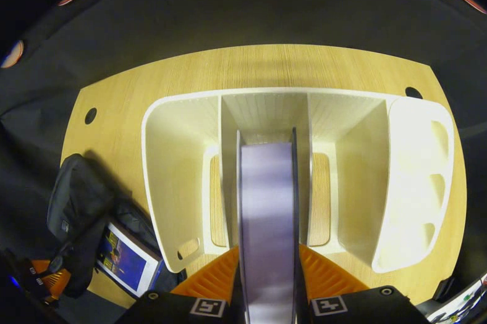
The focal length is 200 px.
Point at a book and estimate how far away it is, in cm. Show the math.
Pixel: (267, 231)
Opposite edges: (238, 238), (299, 236)
Size in the image = sqrt((299 - 238)**2 + (238 - 236)**2) = 61 px
Real size ~ 3.5 cm
Distance = focal length * real size / size in the image = 200 * 3.5 / 61 = 11.5 cm
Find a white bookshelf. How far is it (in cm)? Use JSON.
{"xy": [176, 188], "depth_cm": 24.6}
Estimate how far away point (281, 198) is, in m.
0.108
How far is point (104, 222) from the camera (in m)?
0.287
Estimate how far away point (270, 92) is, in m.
0.167
